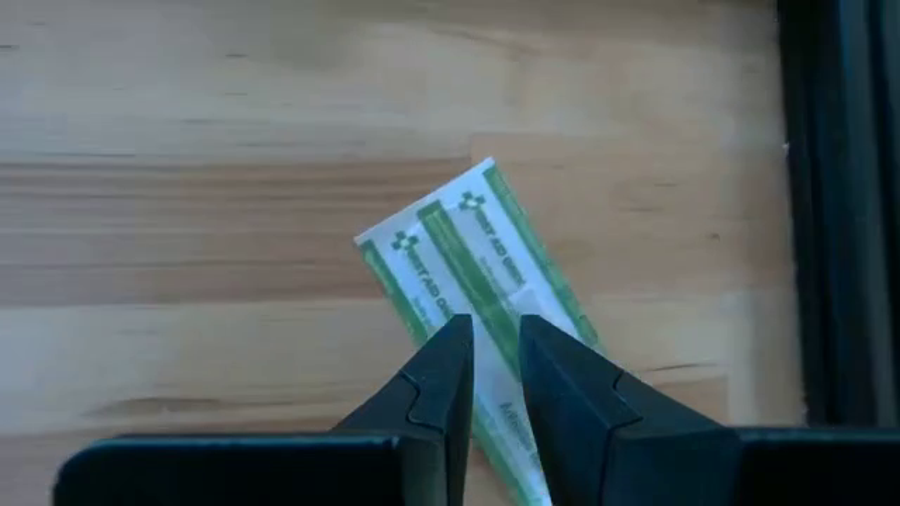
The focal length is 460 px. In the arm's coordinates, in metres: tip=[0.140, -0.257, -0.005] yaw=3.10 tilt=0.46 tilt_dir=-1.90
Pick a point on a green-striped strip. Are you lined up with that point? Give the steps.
Green-striped strip: at (464, 267)
Going straight down, the gripper lands at: (491, 328)
Offset right in the picture: about -0.008 m
Offset up in the picture: about 0.016 m
Picture right, in the arm's axes = (cos(yaw), sin(yaw)) = (cos(3.10), sin(3.10)) = (-0.999, 0.042)
Picture up, in the arm's axes = (-sin(yaw), cos(yaw)) = (-0.042, -0.999)
Move = offset right * picture right + offset up * picture up = -0.008 * (-0.999, 0.042) + 0.016 * (-0.042, -0.999) = (0.007, -0.016) m
Goal = tip + move = (0.140, -0.257) + (0.007, -0.016) = (0.147, -0.273) m
Length of the move = sqrt(0.007^2 + (-0.016)^2) = 0.017 m
Lined up (within 0.02 m)? 0.017 < 0.02, so yes
